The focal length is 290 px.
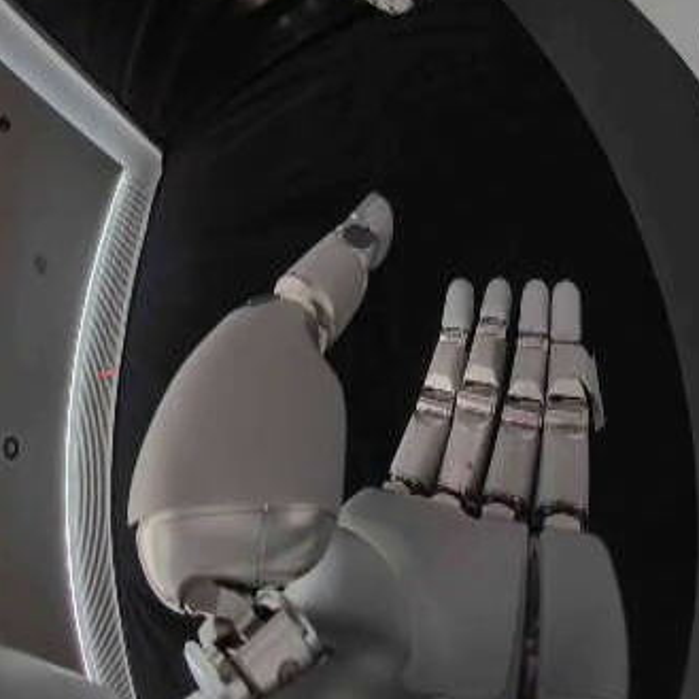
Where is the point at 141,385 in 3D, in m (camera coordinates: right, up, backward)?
(-0.852, -0.129, -1.022)

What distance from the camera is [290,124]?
0.903 m

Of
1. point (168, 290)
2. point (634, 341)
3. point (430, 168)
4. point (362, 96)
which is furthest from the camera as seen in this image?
point (168, 290)

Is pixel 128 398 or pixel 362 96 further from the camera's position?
pixel 128 398

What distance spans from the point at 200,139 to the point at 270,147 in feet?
1.851

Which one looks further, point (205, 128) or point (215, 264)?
point (205, 128)

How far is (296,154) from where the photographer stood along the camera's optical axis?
85.7 cm

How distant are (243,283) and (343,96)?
23.45 inches

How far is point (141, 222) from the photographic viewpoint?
124.7 cm

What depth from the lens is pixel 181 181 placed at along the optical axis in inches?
45.40

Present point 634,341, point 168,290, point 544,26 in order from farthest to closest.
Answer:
point 168,290 > point 634,341 > point 544,26

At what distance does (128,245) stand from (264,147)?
899mm

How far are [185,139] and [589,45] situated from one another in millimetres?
1667

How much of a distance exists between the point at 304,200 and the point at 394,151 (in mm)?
280

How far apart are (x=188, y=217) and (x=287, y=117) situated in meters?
0.526

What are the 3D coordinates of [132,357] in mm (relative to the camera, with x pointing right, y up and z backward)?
(-954, -45, -1086)

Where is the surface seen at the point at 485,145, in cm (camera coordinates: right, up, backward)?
(31.3, 38.0, -56.1)

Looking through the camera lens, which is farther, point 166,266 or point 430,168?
point 166,266

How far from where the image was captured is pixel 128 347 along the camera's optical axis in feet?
3.658

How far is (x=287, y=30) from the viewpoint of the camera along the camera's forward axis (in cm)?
93.6

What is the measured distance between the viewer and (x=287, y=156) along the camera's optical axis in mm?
872

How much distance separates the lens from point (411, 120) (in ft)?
2.280

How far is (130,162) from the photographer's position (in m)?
1.172
